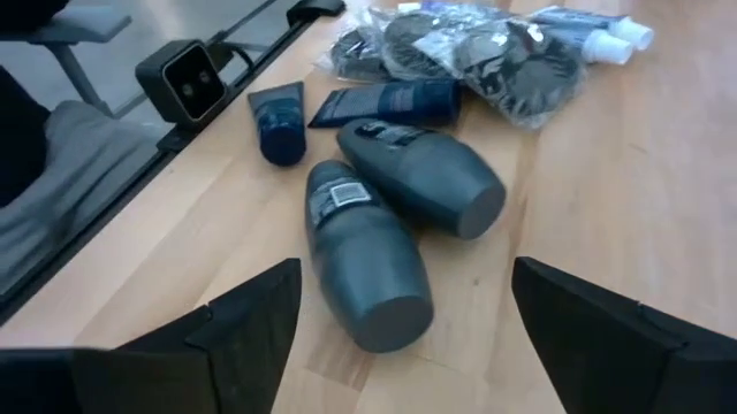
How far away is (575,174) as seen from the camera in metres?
0.211

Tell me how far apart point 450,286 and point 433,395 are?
1.93 inches

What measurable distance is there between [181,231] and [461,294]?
0.162 metres

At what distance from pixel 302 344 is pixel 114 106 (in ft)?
7.292

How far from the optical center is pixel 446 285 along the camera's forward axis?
17.7 centimetres

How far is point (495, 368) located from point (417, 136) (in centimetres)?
11.1

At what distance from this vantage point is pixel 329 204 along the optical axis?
17.2 centimetres

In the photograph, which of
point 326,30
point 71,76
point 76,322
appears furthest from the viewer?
point 71,76

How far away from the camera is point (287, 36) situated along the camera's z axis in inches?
14.56

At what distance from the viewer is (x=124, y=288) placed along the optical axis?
19.7 cm

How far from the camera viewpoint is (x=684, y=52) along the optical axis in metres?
0.274

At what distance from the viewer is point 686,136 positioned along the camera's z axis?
0.220m

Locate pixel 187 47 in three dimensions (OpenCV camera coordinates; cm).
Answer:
(-12.6, -11.1, 25.3)

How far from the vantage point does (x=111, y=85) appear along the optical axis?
2.030m

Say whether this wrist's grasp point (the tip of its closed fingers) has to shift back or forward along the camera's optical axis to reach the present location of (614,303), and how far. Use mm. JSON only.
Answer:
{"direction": "back", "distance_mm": 35}

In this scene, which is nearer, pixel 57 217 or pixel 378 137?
pixel 378 137

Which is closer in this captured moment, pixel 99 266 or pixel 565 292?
pixel 565 292

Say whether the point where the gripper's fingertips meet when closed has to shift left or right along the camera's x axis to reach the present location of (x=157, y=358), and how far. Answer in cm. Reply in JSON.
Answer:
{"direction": "left", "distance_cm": 3.7}

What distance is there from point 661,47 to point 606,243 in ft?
0.667

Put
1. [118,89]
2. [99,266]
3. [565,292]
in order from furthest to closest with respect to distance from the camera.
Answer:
1. [118,89]
2. [99,266]
3. [565,292]

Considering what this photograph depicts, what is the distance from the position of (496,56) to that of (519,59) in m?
0.017

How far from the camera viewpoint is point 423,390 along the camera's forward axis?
149 millimetres

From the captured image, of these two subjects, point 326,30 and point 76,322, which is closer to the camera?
point 76,322

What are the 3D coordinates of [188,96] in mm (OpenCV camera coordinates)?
(-128, -79, 259)

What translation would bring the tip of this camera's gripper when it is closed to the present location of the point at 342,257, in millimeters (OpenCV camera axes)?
(-22, 0, 38)

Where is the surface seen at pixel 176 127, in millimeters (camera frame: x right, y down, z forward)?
(-146, -62, 278)

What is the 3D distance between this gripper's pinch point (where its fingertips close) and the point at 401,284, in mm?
29
